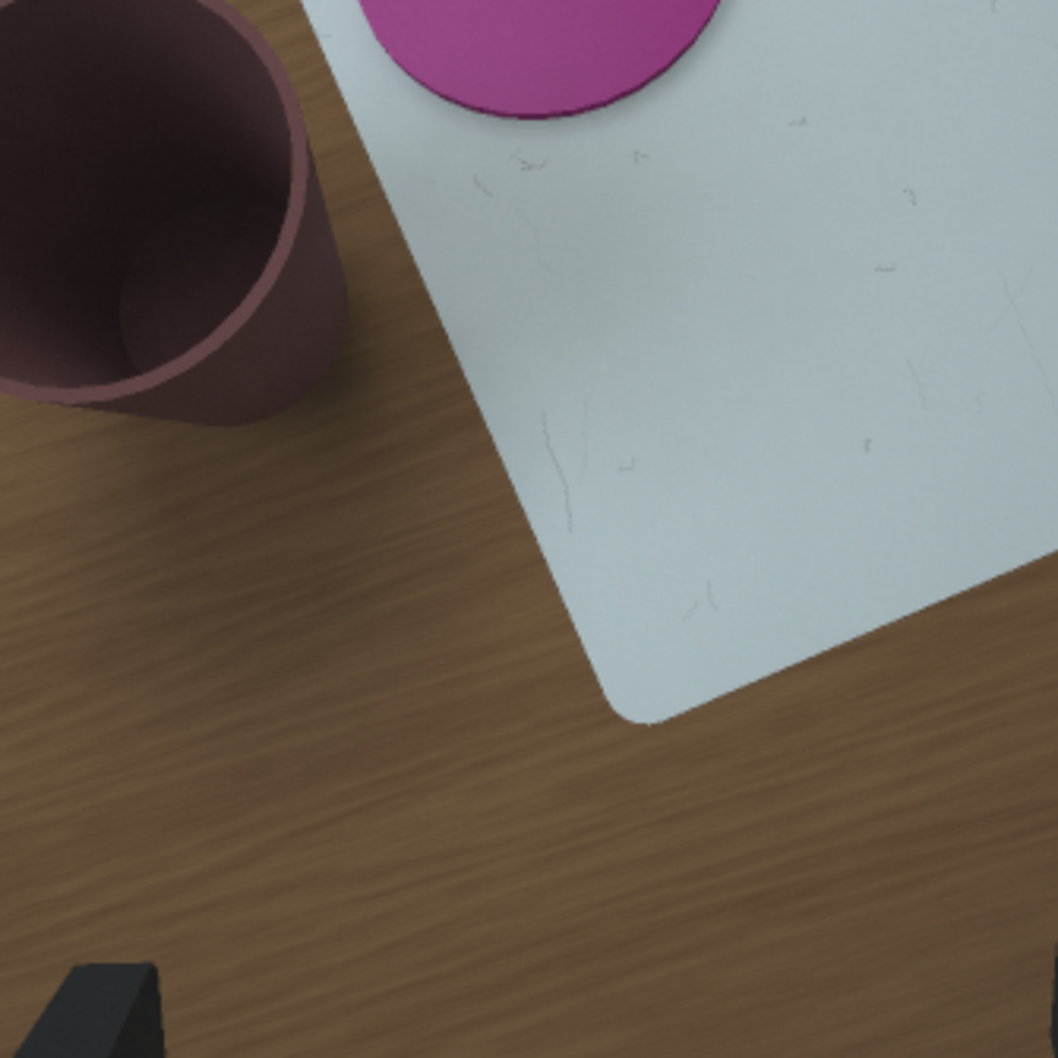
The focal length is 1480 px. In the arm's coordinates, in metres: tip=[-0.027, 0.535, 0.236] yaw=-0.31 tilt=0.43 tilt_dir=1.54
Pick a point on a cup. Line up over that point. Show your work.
Cup: pixel (108, 203)
Spot straight below the gripper: (647, 802)
Error right in the picture ≈ -0.127 m
Error up in the picture ≈ 0.150 m
Picture right, in the arm's axes = (cos(yaw), sin(yaw)) = (cos(-0.31), sin(-0.31)) = (0.952, -0.305)
Picture up, in the arm's axes = (-sin(yaw), cos(yaw)) = (0.305, 0.952)
Move = error right × picture right + error up × picture up = -0.127 × (0.952, -0.305) + 0.150 × (0.305, 0.952) = (-0.075, 0.182) m
New position = tip + move = (-0.027, 0.535) + (-0.075, 0.182) = (-0.102, 0.717) m
Length of the move = √((-0.075)² + 0.182²) = 0.197 m
Lined up to begin with (within 0.02 m)? 0.197 ≥ 0.02, so no
